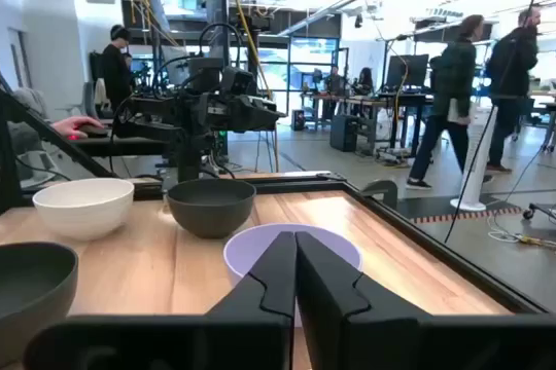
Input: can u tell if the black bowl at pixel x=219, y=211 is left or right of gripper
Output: Left
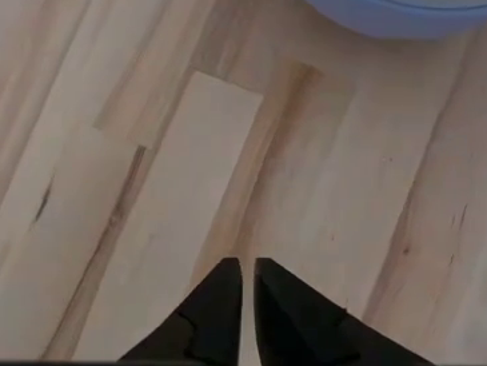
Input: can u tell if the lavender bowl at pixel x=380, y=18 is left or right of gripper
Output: Right
